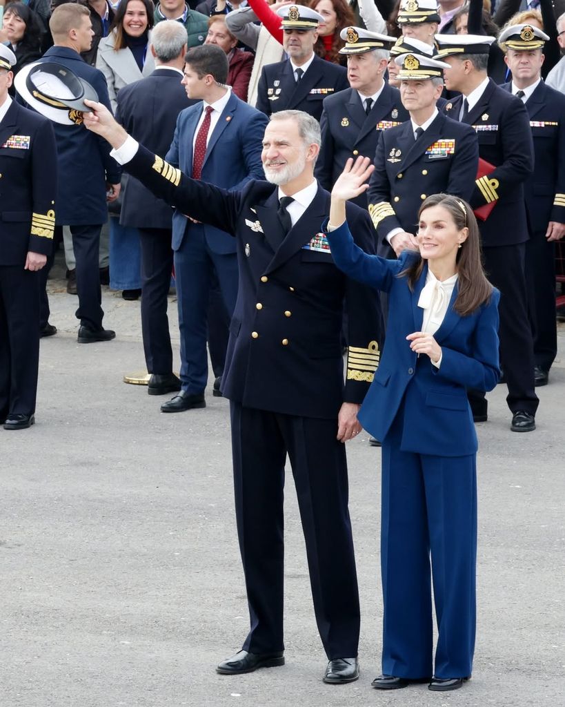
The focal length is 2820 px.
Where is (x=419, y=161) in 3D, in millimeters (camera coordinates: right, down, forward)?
(748, -1048, 15461)

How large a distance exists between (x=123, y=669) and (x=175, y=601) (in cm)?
136

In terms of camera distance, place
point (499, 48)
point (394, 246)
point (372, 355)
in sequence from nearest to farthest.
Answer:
point (372, 355)
point (394, 246)
point (499, 48)

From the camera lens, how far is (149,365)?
726 inches

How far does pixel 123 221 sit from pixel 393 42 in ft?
7.73

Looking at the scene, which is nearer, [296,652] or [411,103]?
[296,652]

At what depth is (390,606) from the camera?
31.7 ft

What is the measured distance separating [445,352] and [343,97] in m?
8.09

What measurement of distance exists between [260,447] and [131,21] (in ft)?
42.0

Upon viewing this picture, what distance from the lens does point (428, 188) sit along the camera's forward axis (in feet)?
50.8

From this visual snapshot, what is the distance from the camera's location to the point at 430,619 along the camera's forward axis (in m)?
9.67

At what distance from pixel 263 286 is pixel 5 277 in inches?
279

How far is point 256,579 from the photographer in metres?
10.1

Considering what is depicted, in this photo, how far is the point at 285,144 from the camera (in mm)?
9617

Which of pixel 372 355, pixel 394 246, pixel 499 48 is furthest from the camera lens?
pixel 499 48

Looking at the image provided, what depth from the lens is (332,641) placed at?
390 inches

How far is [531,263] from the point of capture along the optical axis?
61.5 ft

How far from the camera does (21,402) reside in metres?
16.8

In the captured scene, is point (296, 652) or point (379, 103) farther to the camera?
point (379, 103)

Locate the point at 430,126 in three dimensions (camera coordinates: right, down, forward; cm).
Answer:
(81, -124, 1544)

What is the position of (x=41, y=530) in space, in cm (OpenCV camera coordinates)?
(-113, 83, 1321)

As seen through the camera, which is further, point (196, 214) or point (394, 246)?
point (394, 246)

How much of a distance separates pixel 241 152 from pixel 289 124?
754 centimetres
